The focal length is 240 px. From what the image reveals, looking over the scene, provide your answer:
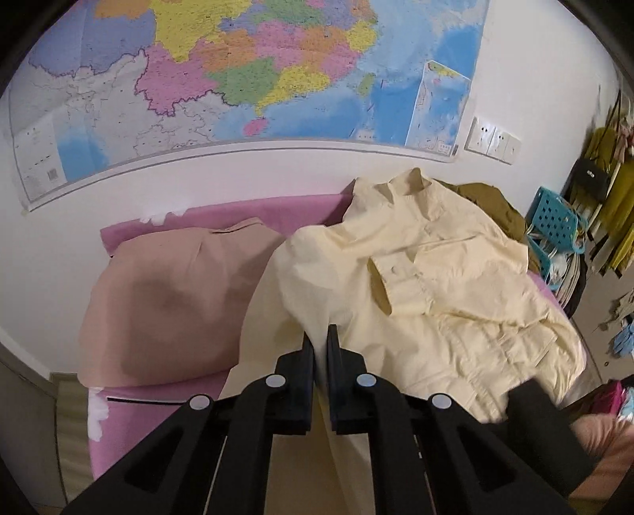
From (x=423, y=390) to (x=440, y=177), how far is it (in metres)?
0.466

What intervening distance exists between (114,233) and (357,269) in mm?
420

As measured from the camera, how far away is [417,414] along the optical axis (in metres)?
0.064

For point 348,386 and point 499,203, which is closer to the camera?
point 348,386

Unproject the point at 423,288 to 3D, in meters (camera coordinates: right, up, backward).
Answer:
(0.148, -0.023, -0.316)

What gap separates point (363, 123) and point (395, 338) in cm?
35.1

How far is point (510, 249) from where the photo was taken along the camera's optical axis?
39.2cm

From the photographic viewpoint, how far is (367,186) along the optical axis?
42.8 cm

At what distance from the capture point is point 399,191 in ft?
1.480

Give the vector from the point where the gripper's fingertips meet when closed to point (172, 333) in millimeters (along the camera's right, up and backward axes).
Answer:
(-157, -33, -99)

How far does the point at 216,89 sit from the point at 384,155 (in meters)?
0.321

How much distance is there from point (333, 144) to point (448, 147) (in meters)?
0.266

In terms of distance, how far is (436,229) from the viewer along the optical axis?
1.318 feet

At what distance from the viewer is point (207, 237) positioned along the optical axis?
0.349 meters

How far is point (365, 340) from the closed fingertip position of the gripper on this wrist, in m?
0.143

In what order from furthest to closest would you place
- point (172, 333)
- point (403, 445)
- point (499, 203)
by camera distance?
point (499, 203), point (172, 333), point (403, 445)

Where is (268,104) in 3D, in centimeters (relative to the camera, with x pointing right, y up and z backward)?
(-7.2, 25.4, -30.4)

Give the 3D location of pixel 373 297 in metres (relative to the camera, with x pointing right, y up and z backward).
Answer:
(0.073, -0.033, -0.305)

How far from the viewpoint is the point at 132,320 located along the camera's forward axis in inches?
9.06

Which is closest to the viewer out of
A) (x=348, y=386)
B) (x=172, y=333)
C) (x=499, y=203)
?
(x=348, y=386)

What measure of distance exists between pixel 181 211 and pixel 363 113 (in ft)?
1.164

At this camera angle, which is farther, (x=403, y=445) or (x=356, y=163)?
(x=356, y=163)

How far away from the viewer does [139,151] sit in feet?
0.892

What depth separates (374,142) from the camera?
1.300 ft

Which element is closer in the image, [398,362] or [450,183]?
[398,362]

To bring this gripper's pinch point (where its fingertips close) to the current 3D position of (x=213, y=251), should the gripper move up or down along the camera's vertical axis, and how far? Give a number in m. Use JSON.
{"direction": "up", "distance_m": 0.063}

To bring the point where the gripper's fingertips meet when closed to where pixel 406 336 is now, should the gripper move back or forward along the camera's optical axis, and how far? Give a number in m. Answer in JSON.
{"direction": "forward", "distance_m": 0.139}
